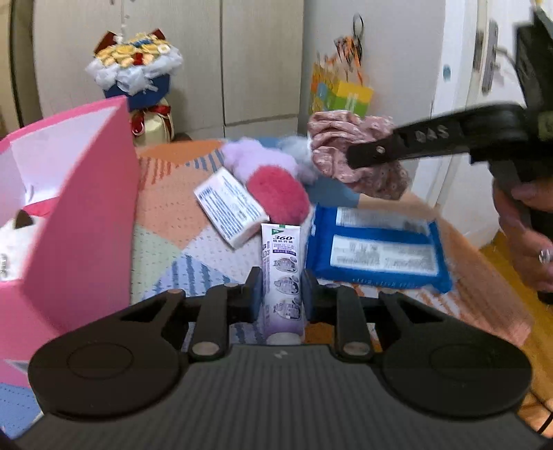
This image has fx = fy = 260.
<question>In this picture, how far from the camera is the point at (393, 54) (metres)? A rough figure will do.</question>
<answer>0.56 metres</answer>
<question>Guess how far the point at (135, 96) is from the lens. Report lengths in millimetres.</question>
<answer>544 millimetres</answer>
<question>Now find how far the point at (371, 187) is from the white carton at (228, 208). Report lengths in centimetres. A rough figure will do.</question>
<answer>12 centimetres</answer>
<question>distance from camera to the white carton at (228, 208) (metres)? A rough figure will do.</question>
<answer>0.22 metres</answer>
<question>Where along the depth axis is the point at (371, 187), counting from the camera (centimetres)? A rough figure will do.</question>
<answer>20 centimetres</answer>
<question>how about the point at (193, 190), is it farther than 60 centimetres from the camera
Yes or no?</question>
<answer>no</answer>
